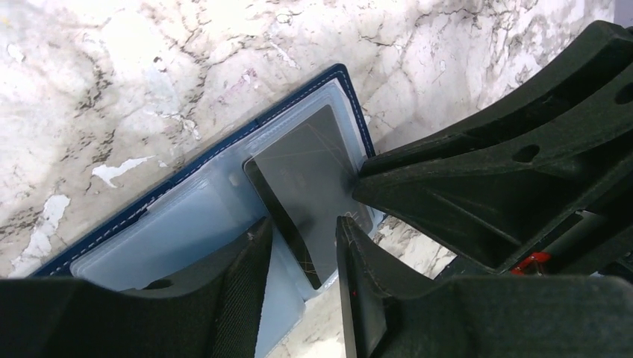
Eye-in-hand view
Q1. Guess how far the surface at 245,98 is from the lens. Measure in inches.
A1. Approx. 5.7 inches

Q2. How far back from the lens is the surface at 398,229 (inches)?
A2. Approx. 9.0 inches

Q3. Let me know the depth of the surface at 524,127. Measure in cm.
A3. Approx. 14.3 centimeters

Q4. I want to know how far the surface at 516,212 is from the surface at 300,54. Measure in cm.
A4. Approx. 12.5 centimeters

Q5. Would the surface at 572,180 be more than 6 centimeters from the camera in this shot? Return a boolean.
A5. True

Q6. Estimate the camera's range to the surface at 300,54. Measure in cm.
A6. Approx. 15.8 centimeters

